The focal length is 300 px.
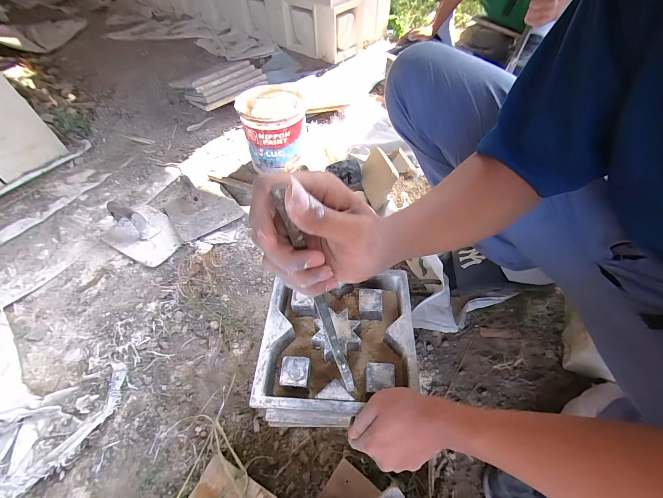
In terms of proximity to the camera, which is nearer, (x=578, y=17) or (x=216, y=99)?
(x=578, y=17)

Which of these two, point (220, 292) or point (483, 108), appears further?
point (220, 292)

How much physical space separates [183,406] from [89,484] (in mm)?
156

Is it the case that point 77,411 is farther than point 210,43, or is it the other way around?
point 210,43

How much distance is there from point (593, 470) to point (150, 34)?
2.05 metres

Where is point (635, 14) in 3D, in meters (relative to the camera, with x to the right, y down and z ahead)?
(0.190, -0.146, 0.185)

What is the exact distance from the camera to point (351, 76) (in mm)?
1450

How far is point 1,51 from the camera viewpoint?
1366 mm

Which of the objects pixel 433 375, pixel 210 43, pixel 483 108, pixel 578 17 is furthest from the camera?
pixel 210 43

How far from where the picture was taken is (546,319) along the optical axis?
577 millimetres

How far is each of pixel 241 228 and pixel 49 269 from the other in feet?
1.51

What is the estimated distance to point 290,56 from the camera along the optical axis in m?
1.37

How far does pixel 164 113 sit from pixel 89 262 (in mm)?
643

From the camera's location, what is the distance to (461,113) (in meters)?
0.44

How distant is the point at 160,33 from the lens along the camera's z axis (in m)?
1.46

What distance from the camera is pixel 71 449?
1.565 ft

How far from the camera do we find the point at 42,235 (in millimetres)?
799

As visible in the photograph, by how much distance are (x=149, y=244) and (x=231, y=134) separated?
1.621ft

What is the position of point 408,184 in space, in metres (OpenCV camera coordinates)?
(0.217, -0.183, 0.843)

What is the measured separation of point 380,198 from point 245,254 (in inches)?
14.13

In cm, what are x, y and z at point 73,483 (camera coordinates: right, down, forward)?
(-39.8, 36.1, 45.8)

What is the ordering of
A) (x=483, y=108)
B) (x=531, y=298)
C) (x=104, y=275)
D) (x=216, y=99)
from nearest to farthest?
1. (x=483, y=108)
2. (x=531, y=298)
3. (x=104, y=275)
4. (x=216, y=99)

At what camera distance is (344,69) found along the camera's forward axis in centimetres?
138.7
